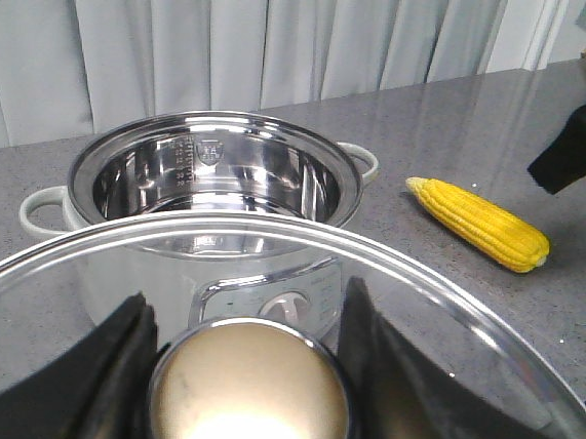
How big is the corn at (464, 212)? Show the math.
Physical span ≈ 18.2 cm
Edge pixels: (408, 178), (544, 262)
Span in pixels = √((544 - 408)² + (262 - 178)²) = 160 px
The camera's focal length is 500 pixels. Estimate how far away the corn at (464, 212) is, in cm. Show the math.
Distance from the camera = focal length · physical span / span in pixels = 500 · 18.2 / 160 = 56.9 cm
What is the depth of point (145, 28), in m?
0.710
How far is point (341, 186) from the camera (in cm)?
41.1
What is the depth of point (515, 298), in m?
0.501
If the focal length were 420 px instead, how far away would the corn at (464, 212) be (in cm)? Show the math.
Distance from the camera = focal length · physical span / span in pixels = 420 · 18.2 / 160 = 47.8 cm
